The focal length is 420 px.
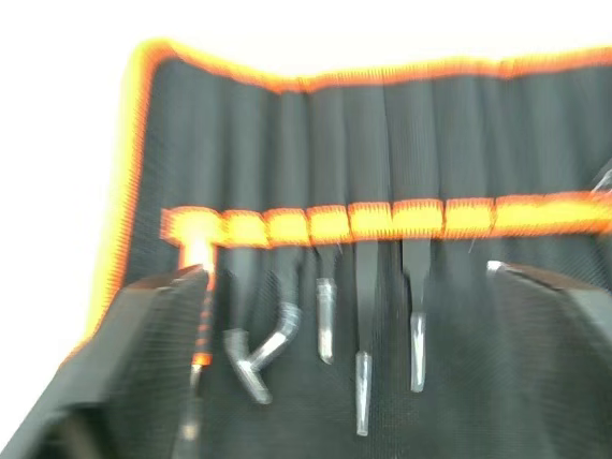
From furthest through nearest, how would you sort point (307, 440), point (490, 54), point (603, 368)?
point (490, 54)
point (307, 440)
point (603, 368)

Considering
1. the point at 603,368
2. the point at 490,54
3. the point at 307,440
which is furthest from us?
the point at 490,54

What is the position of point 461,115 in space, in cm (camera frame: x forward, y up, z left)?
(16.4, 4.5, -6.0)

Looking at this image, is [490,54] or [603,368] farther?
[490,54]

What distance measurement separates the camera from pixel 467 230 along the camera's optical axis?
149mm

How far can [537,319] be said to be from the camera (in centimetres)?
8.2

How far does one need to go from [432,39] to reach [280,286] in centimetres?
12.2

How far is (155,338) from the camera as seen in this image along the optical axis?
0.238 feet

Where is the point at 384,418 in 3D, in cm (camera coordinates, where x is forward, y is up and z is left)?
(13.1, -5.9, -2.5)

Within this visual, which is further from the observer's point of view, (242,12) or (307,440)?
(242,12)

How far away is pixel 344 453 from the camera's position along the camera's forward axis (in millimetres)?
130

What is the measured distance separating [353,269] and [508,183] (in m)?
0.065

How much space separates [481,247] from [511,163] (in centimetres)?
3.5

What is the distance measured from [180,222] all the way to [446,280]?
0.105 meters

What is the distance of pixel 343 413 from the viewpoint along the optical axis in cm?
13.2

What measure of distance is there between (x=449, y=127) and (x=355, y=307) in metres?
0.078

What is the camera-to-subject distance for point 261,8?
19.9 centimetres

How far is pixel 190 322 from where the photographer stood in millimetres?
92

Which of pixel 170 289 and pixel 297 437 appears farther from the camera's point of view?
pixel 297 437

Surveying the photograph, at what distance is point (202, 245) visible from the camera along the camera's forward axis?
16.7 cm

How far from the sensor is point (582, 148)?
153 millimetres

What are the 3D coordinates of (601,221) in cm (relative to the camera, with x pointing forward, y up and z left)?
(14.1, 0.3, -10.1)

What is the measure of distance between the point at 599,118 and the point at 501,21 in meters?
0.057
